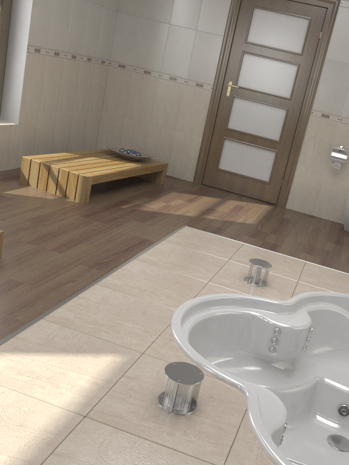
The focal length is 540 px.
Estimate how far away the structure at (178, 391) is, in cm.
201.1
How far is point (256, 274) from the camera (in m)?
3.37
